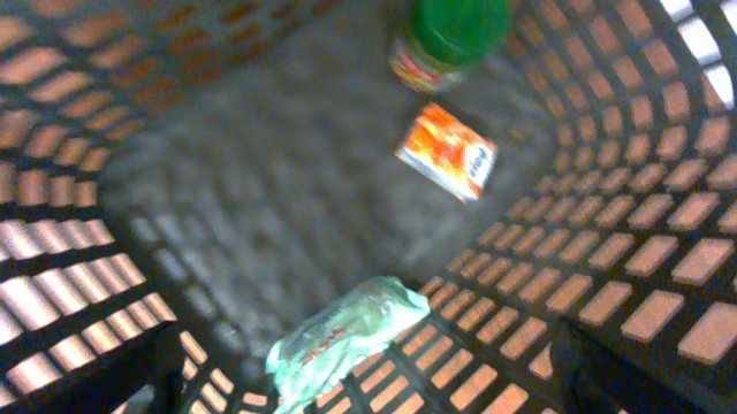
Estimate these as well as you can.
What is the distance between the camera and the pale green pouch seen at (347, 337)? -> The pale green pouch seen at (347, 337) sits about 25 centimeters away.
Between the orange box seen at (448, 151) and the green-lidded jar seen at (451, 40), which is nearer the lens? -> The green-lidded jar, it seems.
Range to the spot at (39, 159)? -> Approximately 21 centimeters.
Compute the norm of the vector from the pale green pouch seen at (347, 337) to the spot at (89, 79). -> The distance is about 21 centimeters.
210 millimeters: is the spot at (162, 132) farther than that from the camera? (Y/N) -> Y
